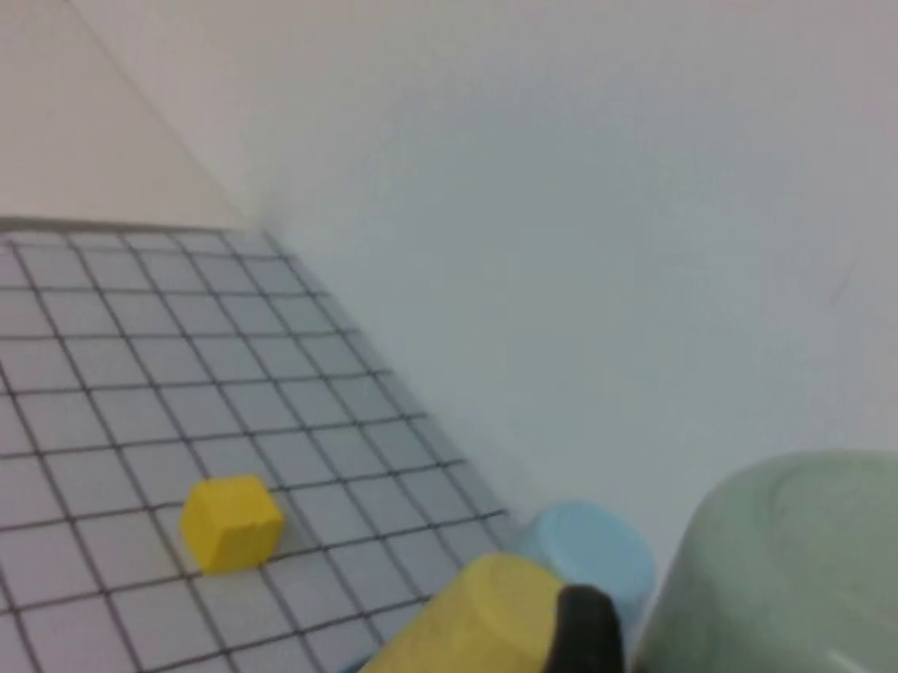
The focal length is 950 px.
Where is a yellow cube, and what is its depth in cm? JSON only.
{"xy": [230, 523], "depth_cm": 46.9}
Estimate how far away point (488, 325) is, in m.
0.61
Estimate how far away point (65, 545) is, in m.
0.46
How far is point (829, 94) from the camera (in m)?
0.43
